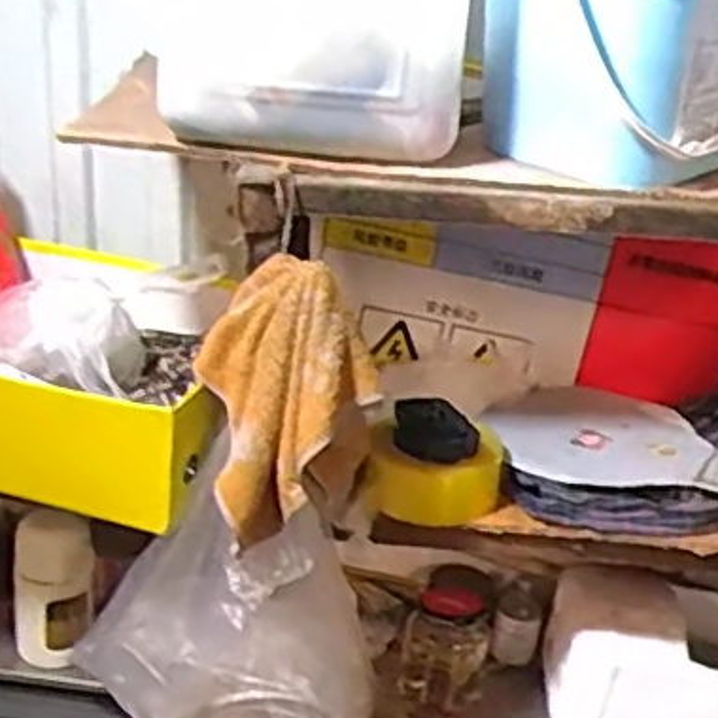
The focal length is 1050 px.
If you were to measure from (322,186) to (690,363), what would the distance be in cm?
52.5

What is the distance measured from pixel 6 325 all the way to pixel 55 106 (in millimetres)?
420

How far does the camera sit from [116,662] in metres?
0.956

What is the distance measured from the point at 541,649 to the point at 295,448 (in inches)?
20.20

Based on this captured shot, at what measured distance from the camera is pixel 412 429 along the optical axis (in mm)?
954

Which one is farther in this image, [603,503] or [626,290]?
[626,290]

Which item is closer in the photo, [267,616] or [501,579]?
[267,616]

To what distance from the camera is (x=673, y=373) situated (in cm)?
113.9

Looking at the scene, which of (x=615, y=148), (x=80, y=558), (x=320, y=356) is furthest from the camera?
(x=80, y=558)

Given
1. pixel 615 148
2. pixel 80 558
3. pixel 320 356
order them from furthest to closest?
1. pixel 80 558
2. pixel 615 148
3. pixel 320 356

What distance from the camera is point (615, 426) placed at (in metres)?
0.996

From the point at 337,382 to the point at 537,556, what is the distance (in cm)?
49.5

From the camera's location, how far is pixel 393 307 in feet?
3.589

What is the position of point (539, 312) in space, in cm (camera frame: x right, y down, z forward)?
(19.1, -4.9, 110.7)

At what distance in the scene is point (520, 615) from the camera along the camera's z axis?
116.0cm

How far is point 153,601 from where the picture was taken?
90.6cm

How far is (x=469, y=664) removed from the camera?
104.2 centimetres

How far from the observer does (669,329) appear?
3.637 feet

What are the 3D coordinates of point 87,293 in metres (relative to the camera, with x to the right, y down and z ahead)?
(-0.235, -0.056, 0.929)

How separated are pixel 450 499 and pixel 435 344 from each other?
246 mm

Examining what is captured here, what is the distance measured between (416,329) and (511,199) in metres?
0.325

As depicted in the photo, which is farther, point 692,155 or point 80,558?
point 80,558

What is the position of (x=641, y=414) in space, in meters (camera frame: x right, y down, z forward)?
(0.275, 0.054, 1.014)
